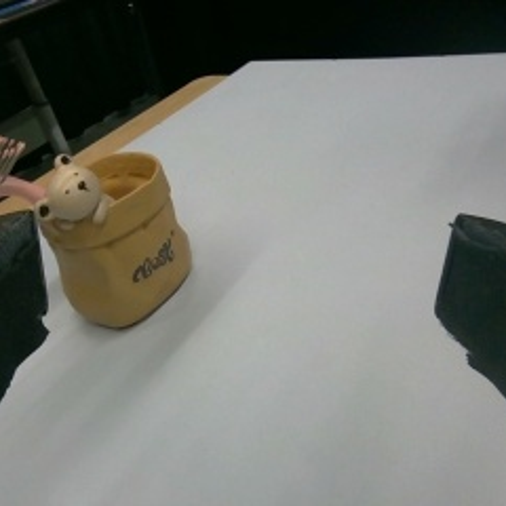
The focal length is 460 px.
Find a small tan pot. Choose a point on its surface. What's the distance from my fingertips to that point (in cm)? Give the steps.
Where the fingertips would meet: at (249, 261), depth ~ 11.2 cm
Small tan pot: at (123, 258), depth ~ 25.0 cm
Forward = object depth - fingertip depth = 25.0 - 11.2 = 13.8 cm
Right of the fingertips ~ -5.6 cm
Down from the fingertips ~ 0.1 cm
Distance = sqrt(forward**2 + right**2 + down**2) = sqrt(13.8**2 + (-5.6)**2 + 0.1**2) = 14.9 cm
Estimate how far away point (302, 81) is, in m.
0.54
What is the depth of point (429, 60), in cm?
50.0
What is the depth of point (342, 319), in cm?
24.4
